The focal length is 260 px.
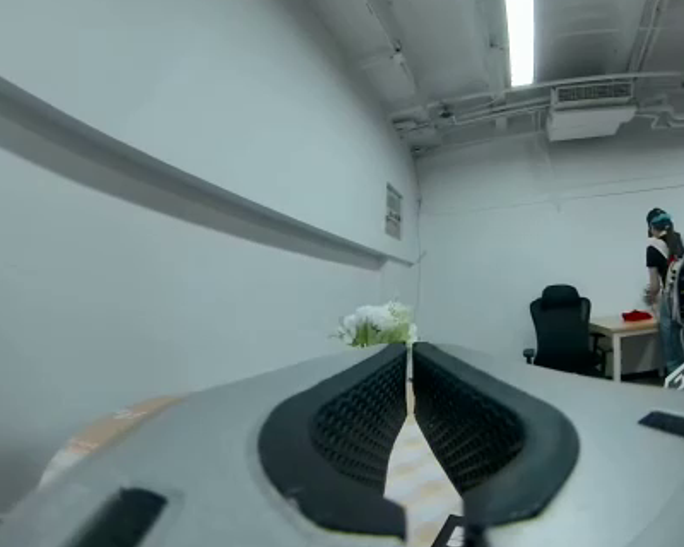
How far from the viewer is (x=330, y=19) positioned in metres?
1.451

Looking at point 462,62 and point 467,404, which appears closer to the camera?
point 467,404

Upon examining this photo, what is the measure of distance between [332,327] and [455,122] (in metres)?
2.494

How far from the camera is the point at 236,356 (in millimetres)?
1368

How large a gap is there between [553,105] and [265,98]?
2.693 metres

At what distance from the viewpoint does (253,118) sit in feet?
3.904

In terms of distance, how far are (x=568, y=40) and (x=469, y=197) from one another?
2.128 metres

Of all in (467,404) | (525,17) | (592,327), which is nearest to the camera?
(467,404)

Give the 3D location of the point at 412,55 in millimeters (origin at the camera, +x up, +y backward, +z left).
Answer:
(2069, -1835, -582)

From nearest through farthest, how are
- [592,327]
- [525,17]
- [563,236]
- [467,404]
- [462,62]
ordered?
[467,404] < [525,17] < [592,327] < [462,62] < [563,236]

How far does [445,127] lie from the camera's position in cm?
270.0

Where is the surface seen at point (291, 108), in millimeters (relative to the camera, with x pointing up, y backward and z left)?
(975, -1386, 352)

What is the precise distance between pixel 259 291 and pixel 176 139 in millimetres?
868

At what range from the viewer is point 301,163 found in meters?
1.506

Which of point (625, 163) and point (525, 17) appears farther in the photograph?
point (625, 163)

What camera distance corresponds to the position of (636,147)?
152.8cm

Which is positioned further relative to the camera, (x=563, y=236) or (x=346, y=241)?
(x=563, y=236)

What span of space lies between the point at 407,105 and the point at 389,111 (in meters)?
0.227

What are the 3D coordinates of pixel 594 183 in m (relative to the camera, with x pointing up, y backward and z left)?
(0.906, -1.913, -2.840)

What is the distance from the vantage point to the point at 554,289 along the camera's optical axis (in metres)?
1.745

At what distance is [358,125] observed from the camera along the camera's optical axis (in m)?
1.996

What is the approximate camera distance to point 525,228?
2.410 m

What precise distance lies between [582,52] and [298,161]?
3.019 m
